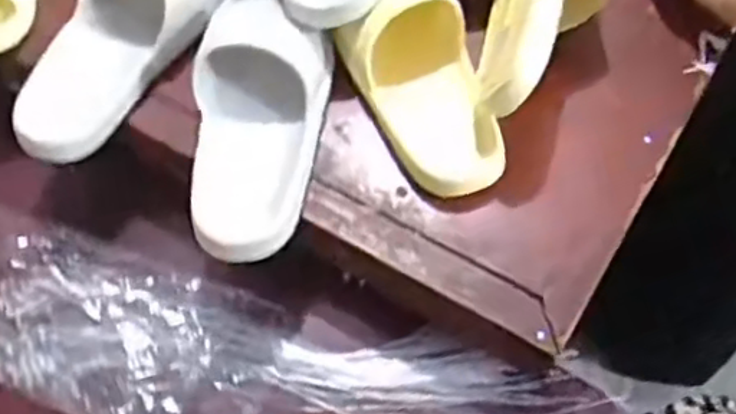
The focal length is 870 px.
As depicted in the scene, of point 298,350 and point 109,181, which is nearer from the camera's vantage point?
point 298,350

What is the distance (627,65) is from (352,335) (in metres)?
0.381

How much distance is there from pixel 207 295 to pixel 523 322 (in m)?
0.263

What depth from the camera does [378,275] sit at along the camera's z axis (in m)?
0.728

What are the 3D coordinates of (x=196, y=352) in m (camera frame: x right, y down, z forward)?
(-0.137, 0.116, 0.707)

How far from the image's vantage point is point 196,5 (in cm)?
78.4

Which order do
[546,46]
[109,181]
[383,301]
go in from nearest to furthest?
[546,46]
[383,301]
[109,181]

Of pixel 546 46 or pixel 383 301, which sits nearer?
pixel 546 46

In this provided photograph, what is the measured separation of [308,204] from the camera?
702 millimetres

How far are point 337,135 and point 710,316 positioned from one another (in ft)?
2.677

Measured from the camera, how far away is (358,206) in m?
0.700

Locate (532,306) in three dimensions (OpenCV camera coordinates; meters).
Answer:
(0.123, 0.074, 0.645)

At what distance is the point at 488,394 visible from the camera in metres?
0.689

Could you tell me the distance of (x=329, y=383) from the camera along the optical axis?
697 millimetres

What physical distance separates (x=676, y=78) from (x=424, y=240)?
0.296m

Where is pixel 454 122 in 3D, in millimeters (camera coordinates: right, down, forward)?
(71, -69, 703)

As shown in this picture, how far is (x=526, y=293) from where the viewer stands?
0.651 meters

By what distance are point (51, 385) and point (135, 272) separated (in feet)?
0.359

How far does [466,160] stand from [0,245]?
0.402m

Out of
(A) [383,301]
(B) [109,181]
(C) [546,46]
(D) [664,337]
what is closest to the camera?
(C) [546,46]

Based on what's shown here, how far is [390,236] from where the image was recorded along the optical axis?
68.6 centimetres

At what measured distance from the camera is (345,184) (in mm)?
711

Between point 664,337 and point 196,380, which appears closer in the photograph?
point 196,380
